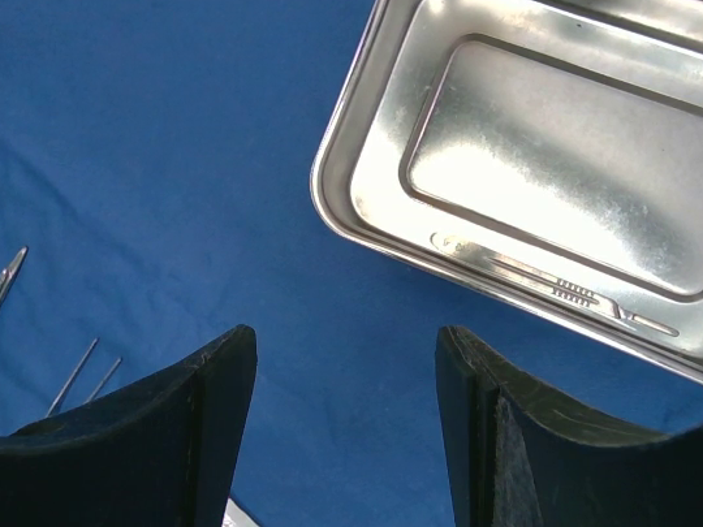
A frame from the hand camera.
The distance from the camera to pixel [18, 165] is 33.6 centimeters.
The distance from pixel [356, 512] to pixel [690, 367] is 19.0 centimeters.
The distance from the camera to pixel [690, 367] comes out to 21.7 centimeters.
The distance from the camera to pixel [356, 512] is 28.8 centimeters.
The estimated depth of pixel [284, 471] from the camera is 29.7 centimeters.
Seen from the camera, pixel [638, 419] lies at a depth of 25.7 centimeters.
